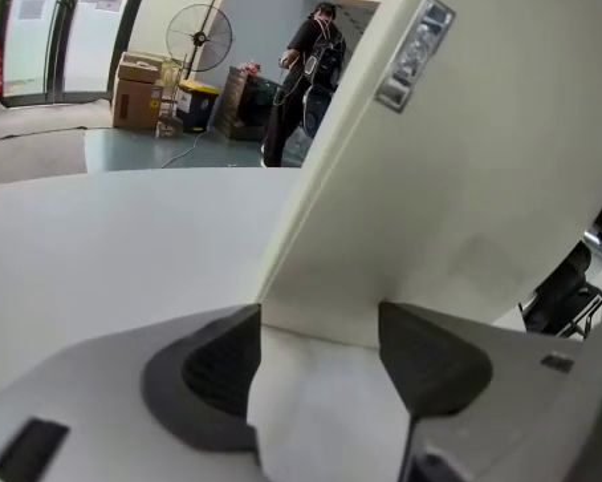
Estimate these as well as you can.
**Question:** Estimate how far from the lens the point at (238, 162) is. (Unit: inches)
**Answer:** 76.9 in

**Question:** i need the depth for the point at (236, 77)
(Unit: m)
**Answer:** 1.855 m

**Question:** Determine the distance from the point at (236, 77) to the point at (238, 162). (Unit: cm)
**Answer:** 110.7 cm

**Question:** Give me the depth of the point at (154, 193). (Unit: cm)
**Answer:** 17.7 cm

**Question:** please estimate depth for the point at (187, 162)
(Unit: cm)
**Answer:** 156.8 cm

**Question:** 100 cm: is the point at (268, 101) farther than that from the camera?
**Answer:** yes

